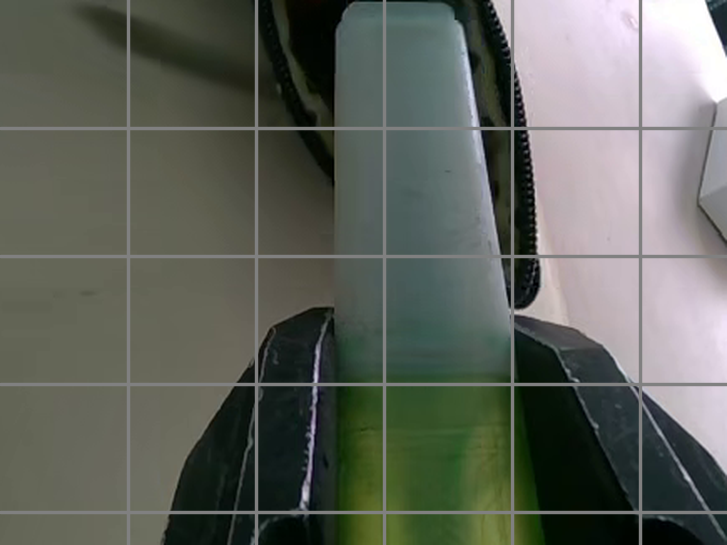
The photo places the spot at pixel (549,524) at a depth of 7.4 cm.
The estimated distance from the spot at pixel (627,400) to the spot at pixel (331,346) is 3.7 cm.
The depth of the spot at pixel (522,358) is 8.6 cm.
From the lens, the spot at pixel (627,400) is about 6.9 cm away.
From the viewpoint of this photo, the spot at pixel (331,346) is 8.7 cm away.
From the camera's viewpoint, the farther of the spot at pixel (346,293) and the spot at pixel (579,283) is the spot at pixel (579,283).
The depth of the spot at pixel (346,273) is 9.3 cm.
